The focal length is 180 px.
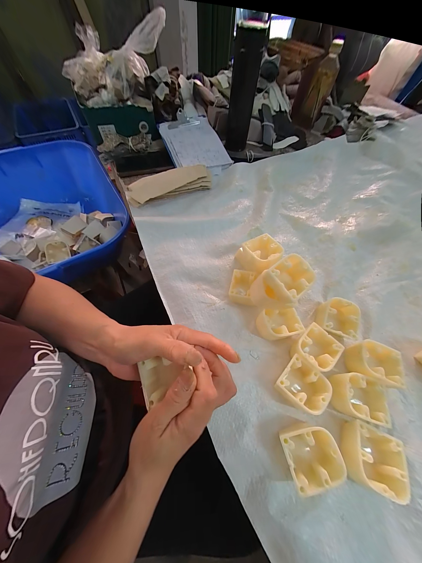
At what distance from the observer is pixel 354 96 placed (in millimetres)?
717

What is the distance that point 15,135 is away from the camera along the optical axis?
120.4 centimetres

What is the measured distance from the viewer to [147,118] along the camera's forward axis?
1.581 ft

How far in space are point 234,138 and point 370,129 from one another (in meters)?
0.45

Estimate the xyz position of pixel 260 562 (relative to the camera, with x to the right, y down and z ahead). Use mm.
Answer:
(163, 929, 601)

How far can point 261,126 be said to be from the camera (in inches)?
23.16

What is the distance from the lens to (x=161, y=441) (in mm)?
152

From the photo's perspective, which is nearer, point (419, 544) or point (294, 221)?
point (419, 544)

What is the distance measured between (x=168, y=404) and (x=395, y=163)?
31.14 inches

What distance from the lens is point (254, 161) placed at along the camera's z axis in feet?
1.70

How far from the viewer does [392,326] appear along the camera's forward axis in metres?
0.30

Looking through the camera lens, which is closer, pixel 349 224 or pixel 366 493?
pixel 366 493

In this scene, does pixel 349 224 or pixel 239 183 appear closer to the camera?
pixel 349 224

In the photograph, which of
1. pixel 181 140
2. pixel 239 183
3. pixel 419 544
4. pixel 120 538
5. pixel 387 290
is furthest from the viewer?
pixel 181 140

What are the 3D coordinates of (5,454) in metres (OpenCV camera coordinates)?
(-0.160, 0.134, 0.141)

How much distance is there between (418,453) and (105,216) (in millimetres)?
857

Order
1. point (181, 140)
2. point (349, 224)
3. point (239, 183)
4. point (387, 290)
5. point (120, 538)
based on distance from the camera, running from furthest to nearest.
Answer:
point (181, 140), point (239, 183), point (349, 224), point (387, 290), point (120, 538)

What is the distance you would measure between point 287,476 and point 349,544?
72 mm

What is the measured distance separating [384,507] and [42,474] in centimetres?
35.5

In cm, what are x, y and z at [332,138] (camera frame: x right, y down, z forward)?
(40.0, -47.3, 60.0)

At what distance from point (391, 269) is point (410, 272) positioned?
4.3 centimetres

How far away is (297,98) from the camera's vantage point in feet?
2.13

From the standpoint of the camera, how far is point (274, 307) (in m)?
0.27
